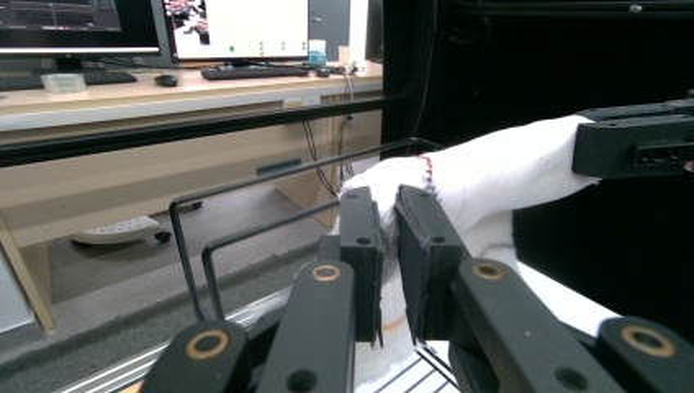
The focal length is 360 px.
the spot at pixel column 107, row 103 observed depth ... 41.2 inches.
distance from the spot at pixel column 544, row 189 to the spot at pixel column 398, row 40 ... 50.3 inches.
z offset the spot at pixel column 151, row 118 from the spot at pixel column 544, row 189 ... 37.9 inches.
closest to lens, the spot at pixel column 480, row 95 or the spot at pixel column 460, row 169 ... The spot at pixel column 460, row 169.
